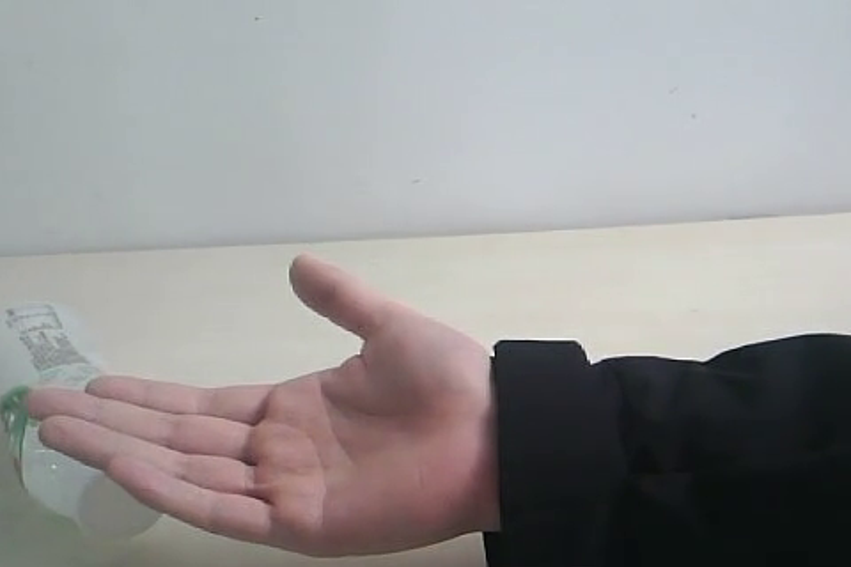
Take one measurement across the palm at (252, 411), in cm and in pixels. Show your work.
Real size: about 15.7 cm
Edge pixels: (39, 428), (490, 393)
Size in the image = sqrt((490 - 39)^2 + (428 - 393)^2) = 452 px
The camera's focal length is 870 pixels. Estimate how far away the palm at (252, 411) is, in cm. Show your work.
Depth = focal length * real size / size in the image = 870 * 15.7 / 452 = 30.2 cm
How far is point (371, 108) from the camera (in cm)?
63.2
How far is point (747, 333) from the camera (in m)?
0.535
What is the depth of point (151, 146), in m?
0.645
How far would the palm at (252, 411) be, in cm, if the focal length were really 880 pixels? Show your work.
Depth = focal length * real size / size in the image = 880 * 15.7 / 452 = 30.6 cm
